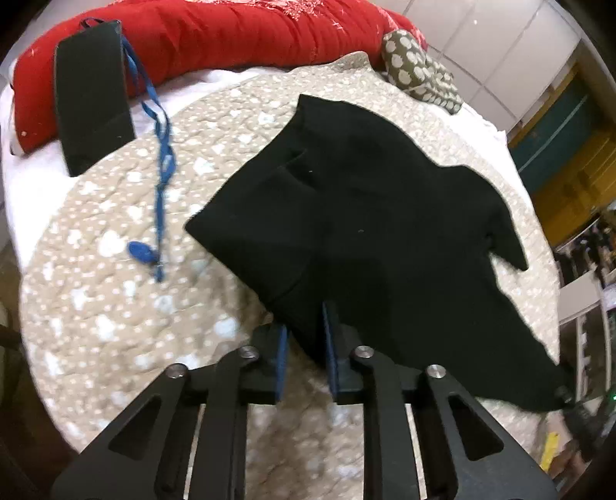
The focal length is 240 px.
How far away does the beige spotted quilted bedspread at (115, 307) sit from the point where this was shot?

approx. 9.7 centimetres

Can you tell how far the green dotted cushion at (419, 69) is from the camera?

approx. 43.0 centimetres

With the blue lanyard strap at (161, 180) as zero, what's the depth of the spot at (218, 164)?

approx. 3.3 centimetres

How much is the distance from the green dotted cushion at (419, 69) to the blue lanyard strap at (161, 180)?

approx. 65.4 centimetres

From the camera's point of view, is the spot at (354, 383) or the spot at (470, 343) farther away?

the spot at (470, 343)

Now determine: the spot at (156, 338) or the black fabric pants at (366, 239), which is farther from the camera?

the black fabric pants at (366, 239)

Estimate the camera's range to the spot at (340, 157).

approx. 19.6 centimetres

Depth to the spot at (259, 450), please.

approx. 9.4 centimetres

